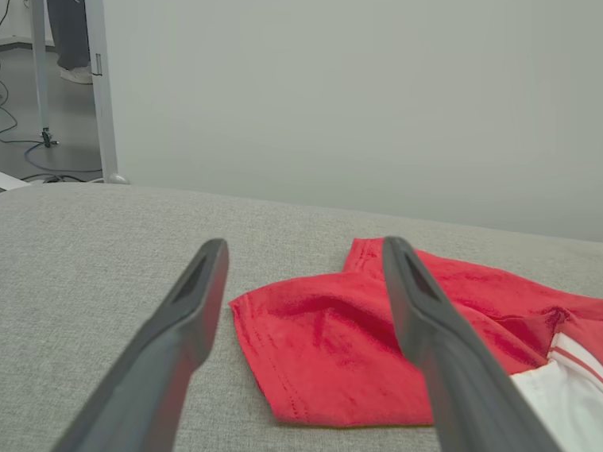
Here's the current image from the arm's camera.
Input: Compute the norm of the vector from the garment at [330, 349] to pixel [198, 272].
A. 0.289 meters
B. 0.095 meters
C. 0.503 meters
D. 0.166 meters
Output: D
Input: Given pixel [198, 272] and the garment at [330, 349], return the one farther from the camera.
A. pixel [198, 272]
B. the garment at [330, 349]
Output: B
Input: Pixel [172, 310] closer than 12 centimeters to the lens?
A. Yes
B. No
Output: A
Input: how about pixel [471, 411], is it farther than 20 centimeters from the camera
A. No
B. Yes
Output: A
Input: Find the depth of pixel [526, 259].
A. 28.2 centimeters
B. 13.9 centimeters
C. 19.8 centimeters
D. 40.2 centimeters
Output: D
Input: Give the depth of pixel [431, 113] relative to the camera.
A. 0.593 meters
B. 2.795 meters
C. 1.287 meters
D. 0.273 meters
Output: A
